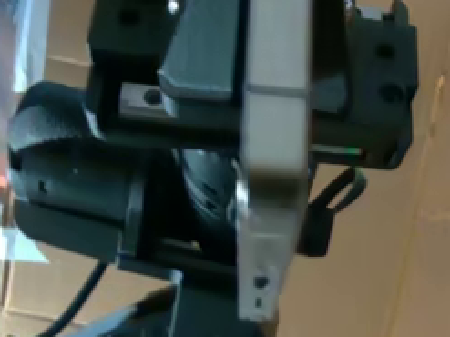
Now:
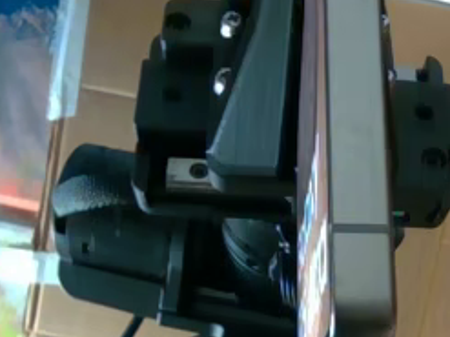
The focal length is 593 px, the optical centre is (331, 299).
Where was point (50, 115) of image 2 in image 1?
[15, 87]
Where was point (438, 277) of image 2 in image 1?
[412, 249]
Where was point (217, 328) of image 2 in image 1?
[176, 273]
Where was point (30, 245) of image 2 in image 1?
out of view
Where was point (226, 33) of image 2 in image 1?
out of view
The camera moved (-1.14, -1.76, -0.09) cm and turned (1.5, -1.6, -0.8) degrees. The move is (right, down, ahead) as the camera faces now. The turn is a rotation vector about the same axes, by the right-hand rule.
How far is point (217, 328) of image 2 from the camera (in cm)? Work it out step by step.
Match in image 1: (176, 273)
Lens distortion: small
Corrected for the turn = (176, 273) rotated by (-1.5, 1.6, 0.8) degrees = (194, 287)
Disparity in y = 287 - 328 = -41 px
Pixels from centre = 287 - 299 = -12 px
Depth = (focal length * move down - pixels from centre * move ahead) / disparity = (593 * (-1.76) - (-12) * (-0.09)) / (-41) = (-1043.68 - 1.08) / (-41) = -1044.76 / (-41) = 25.5 cm
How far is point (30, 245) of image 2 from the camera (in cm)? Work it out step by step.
Match in image 1: out of view, so can't triangulate
Estimated depth: about 88.2 cm
